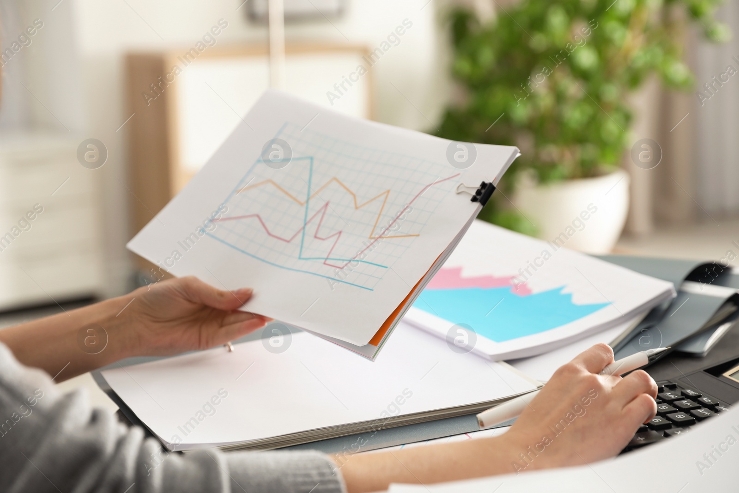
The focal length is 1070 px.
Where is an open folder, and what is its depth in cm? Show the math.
Position in the image: (308, 391)
Endpoints: (122, 400), (536, 382)
Size in the image = √((536 - 122)² + (400 - 382)²) = 414 px
Physical size ≈ 30.3 cm
Depth = focal length · physical size / size in the image = 1070 · 30.3 / 414 = 78.3 cm
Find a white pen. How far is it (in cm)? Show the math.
Position in the image: (526, 399)
Endpoints: (477, 421), (668, 347)
Size in the image = √((668 - 477)² + (421 - 347)²) = 205 px
Physical size ≈ 13.7 cm
Depth = focal length · physical size / size in the image = 1070 · 13.7 / 205 = 71.5 cm
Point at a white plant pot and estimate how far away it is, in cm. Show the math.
Position in the image: (578, 210)
Endpoints: (516, 206), (626, 212)
Size in the image = √((626 - 516)² + (212 - 206)²) = 110 px
Physical size ≈ 25.5 cm
Depth = focal length · physical size / size in the image = 1070 · 25.5 / 110 = 248.0 cm
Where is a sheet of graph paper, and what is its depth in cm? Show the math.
Position in the image: (320, 215)
Endpoints: (128, 245), (509, 165)
Size in the image = √((509 - 128)² + (245 - 165)²) = 389 px
Physical size ≈ 30.2 cm
Depth = focal length · physical size / size in the image = 1070 · 30.2 / 389 = 83.1 cm
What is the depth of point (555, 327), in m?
0.84
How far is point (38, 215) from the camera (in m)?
2.28
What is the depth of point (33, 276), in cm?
232.4
